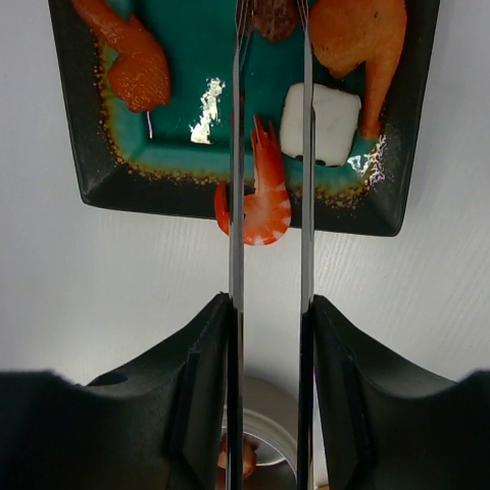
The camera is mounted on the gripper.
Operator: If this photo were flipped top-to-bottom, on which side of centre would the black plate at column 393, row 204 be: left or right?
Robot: right
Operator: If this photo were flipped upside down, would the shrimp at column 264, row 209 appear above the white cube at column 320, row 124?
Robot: yes
